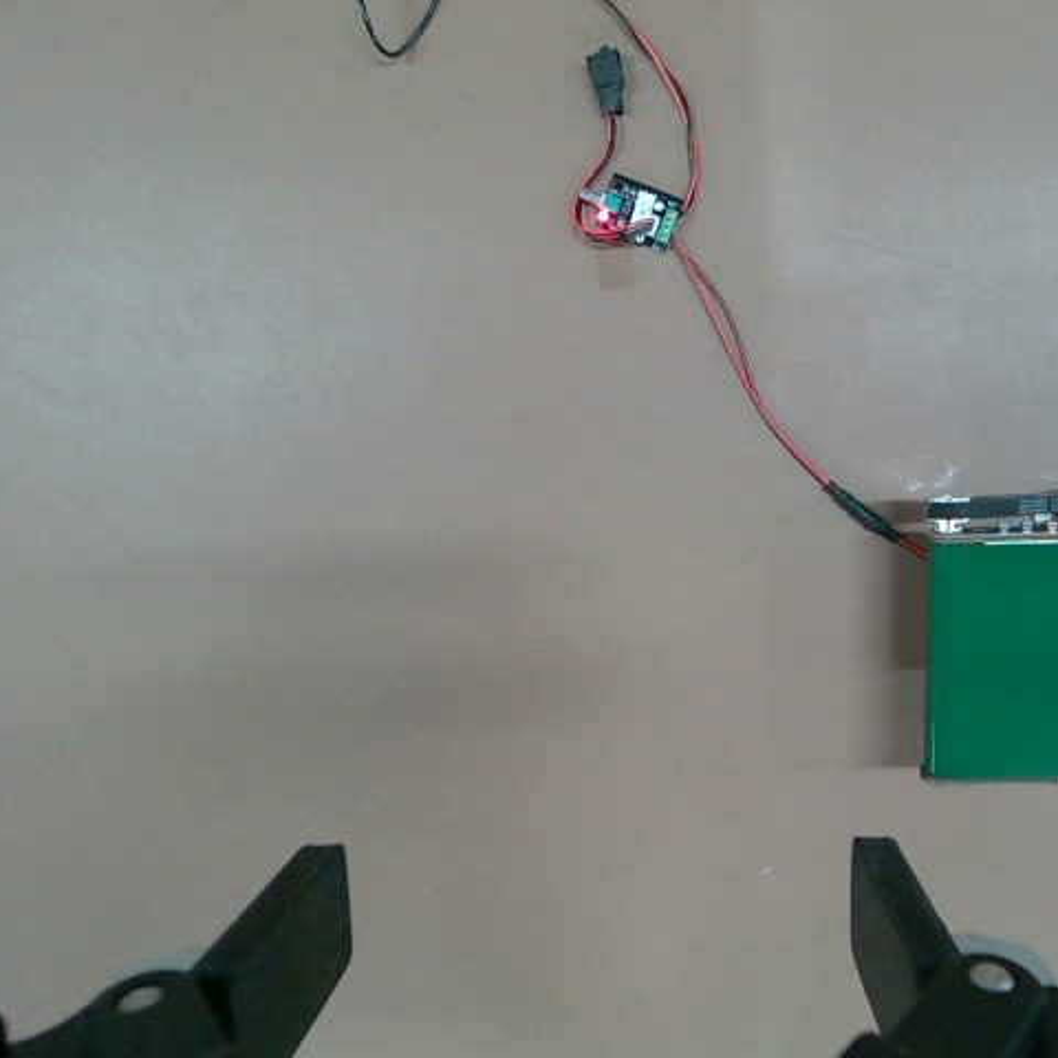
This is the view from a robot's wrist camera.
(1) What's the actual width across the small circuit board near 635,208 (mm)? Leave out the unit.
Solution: 35
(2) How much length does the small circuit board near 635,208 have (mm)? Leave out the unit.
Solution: 52
